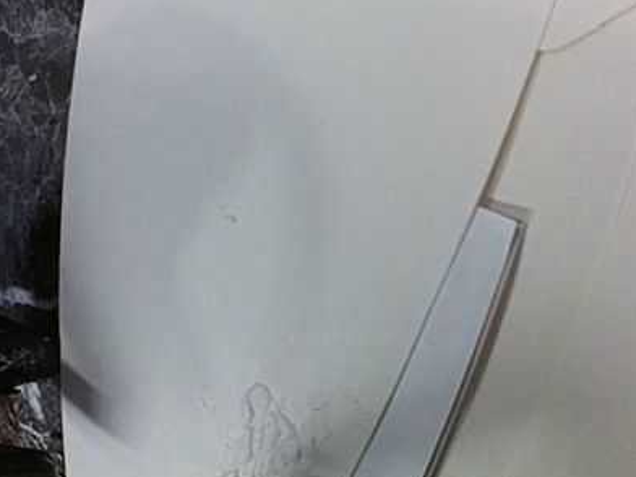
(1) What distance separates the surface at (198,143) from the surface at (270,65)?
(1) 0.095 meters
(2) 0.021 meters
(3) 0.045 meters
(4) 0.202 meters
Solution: 2
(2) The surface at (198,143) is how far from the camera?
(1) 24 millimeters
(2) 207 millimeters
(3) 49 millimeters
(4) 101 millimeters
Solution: 4
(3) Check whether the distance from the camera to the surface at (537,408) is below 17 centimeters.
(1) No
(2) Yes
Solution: 2
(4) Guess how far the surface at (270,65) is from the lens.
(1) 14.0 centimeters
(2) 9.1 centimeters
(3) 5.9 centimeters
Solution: 2
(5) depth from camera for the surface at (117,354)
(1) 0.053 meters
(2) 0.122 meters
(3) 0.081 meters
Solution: 2
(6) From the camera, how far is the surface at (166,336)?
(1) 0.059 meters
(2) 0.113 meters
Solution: 2
